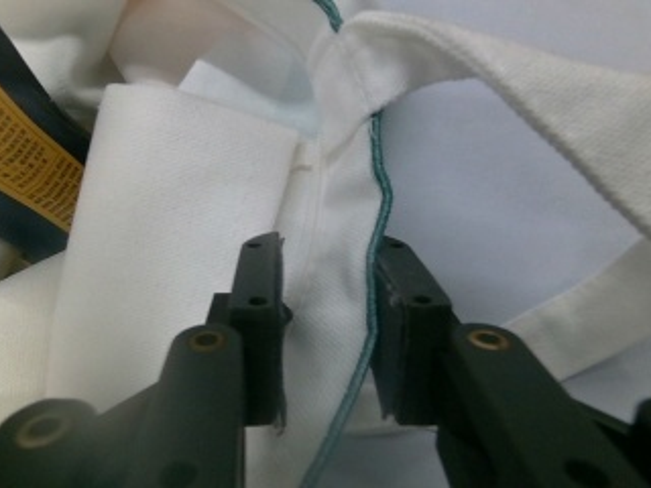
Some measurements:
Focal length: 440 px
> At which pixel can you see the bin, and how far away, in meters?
no bin in this image
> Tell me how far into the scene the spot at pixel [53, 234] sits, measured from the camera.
0.149 m
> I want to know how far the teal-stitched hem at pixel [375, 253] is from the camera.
0.103 m
